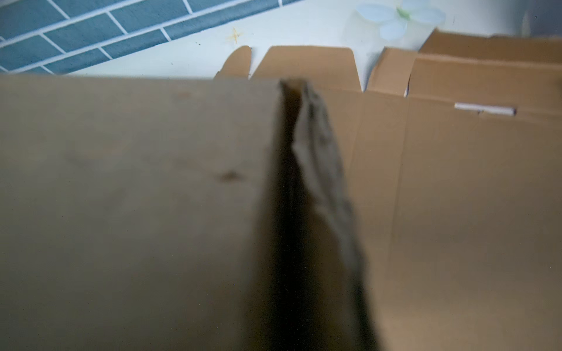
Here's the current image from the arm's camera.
(1) How far from the camera would you say the spot at pixel [349, 57] is? Answer in metres. Tell me briefly.
Solution: Roughly 0.248 metres.
(2) How far from the camera would you say the spot at pixel [484, 124] is? Answer in metres. Tell me briefly.
Solution: Roughly 0.215 metres.
(3) How far from the camera would you say the spot at pixel [492, 243] is? Answer in metres. Tell me briefly.
Solution: Roughly 0.180 metres.
